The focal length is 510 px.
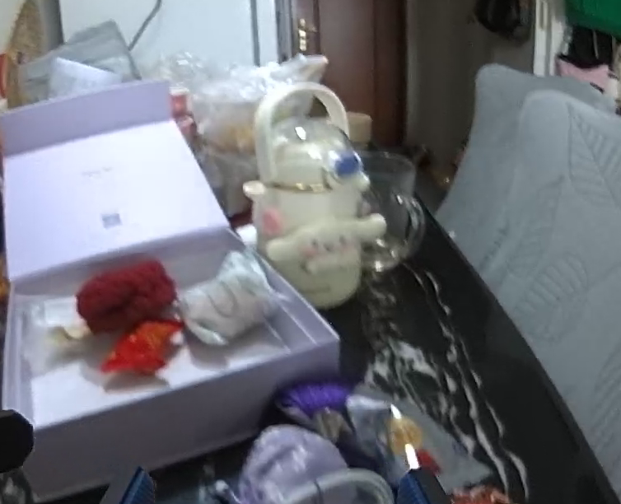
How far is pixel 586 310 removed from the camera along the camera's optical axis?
44.9 cm

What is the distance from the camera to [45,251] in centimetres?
43.9

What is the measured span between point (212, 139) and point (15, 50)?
1.304 ft

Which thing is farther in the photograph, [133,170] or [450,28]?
[450,28]

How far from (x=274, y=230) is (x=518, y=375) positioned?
23.1cm

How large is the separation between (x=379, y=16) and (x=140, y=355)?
395.2 centimetres

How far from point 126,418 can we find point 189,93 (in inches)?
19.44

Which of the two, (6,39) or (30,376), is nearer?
(30,376)

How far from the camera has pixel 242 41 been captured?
43.73 inches

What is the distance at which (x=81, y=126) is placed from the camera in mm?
573

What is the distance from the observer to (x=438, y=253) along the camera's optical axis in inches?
22.77

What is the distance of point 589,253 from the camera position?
469 millimetres

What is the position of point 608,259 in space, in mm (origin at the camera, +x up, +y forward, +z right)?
(4, 443, 295)

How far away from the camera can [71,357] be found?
39.2cm

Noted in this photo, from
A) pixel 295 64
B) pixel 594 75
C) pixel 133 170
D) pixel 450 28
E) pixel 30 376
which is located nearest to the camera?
pixel 30 376

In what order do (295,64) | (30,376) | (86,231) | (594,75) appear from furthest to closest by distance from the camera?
(594,75) → (295,64) → (86,231) → (30,376)

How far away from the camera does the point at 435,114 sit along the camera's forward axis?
3.53 metres

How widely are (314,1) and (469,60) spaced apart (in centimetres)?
144.5

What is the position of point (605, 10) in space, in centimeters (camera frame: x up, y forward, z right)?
(92.9, 147.9, 107.0)

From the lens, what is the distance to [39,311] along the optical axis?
0.39 m

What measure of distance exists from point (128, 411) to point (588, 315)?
16.49 inches

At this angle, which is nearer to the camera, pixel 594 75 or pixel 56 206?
pixel 56 206

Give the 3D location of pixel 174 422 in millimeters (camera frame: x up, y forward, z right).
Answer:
(-102, 286, -83)
